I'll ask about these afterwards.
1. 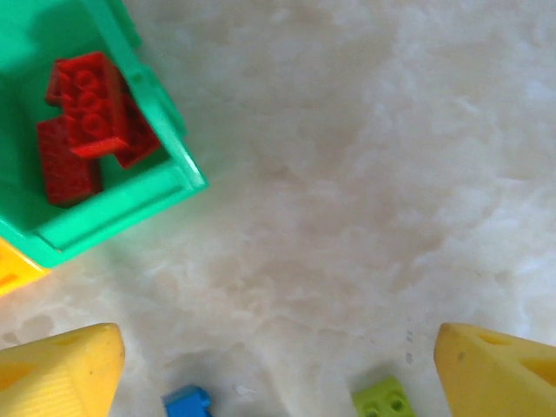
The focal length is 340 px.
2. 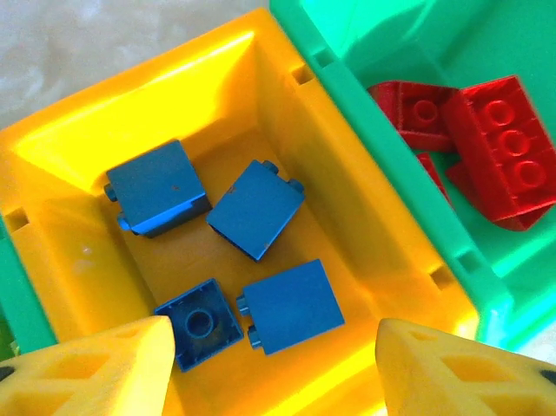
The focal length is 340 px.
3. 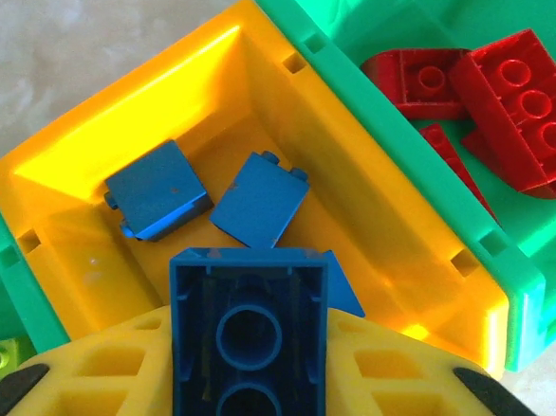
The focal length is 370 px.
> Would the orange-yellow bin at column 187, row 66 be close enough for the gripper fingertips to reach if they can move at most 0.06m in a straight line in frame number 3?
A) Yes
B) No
B
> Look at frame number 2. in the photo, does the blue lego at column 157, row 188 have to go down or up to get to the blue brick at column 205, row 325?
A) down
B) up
A
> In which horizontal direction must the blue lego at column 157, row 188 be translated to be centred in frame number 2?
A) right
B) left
A
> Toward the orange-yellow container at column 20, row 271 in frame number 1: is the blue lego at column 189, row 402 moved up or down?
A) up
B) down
A
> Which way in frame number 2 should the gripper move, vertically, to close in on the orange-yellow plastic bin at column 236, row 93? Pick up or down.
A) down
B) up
B
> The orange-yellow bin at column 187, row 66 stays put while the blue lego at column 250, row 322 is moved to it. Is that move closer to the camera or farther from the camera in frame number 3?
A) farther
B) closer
A
